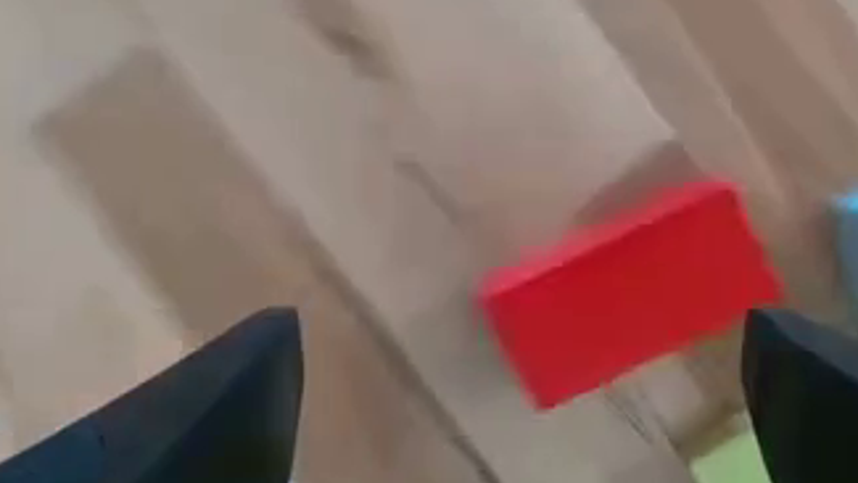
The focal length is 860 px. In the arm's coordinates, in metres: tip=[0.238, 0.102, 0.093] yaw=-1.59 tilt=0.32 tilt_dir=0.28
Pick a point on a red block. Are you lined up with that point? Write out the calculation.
Red block: pixel (629, 291)
Where the gripper would land: (535, 263)
Gap right in the image: about 0.020 m
Gap up in the image: about -0.006 m
Image right, in the arm's axes = (cos(yaw), sin(yaw)) = (cos(-1.59), sin(-1.59)) = (-0.019, -1.000)
Image up, in the arm's axes = (-sin(yaw), cos(yaw)) = (1.000, -0.019)
Move = gap right * image right + gap up * image up = 0.020 * (-0.019, -1.000) + (-0.006) * (1.000, -0.019) = (-0.006, -0.020) m
Target = tip + move = (0.238, 0.102) + (-0.006, -0.020) = (0.232, 0.082) m
Distance to move = sqrt((-0.006)^2 + (-0.020)^2) = 0.021 m
Lined up (within 0.02 m)? 0.021 >= 0.02, so no
